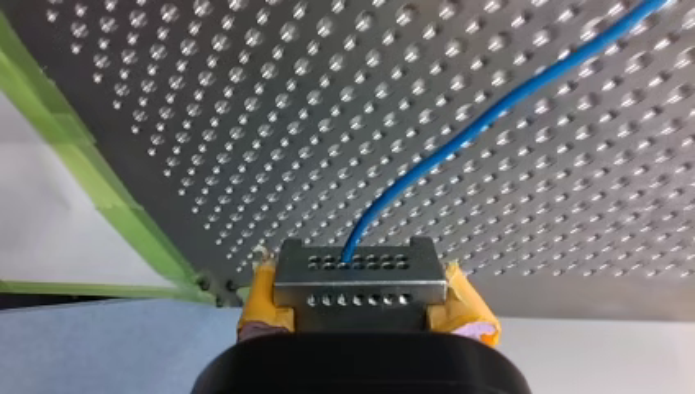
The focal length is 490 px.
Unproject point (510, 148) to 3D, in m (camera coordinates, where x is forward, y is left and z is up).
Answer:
(0.279, -0.091, 0.035)

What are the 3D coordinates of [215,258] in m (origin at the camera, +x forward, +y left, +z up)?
(0.433, 0.118, -0.042)

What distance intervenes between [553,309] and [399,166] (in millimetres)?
189

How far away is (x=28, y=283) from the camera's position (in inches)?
22.11

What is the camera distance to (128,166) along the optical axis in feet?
1.17

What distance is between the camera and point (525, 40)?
230 mm

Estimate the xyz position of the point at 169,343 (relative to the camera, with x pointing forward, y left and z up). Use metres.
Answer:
(0.577, 0.210, -0.155)

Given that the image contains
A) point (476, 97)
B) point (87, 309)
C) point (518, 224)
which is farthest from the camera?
point (87, 309)

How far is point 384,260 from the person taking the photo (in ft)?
0.41

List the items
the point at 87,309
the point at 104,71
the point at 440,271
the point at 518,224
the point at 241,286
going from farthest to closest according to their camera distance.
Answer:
the point at 87,309 → the point at 241,286 → the point at 518,224 → the point at 104,71 → the point at 440,271

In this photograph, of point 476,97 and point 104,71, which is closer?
point 476,97

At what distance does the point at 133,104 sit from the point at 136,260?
203 mm

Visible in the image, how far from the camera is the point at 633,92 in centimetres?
23.9

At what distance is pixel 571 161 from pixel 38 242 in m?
0.47

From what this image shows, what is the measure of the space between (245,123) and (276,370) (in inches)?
9.57

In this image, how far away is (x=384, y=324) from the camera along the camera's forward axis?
0.12 meters

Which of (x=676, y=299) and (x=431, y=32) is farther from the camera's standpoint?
(x=676, y=299)

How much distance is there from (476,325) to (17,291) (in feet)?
2.09

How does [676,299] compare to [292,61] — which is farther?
[676,299]

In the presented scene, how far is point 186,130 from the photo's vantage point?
0.32 meters

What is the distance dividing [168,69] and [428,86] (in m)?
0.15

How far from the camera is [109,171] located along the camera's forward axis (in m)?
0.37

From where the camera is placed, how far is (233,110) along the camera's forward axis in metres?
0.30
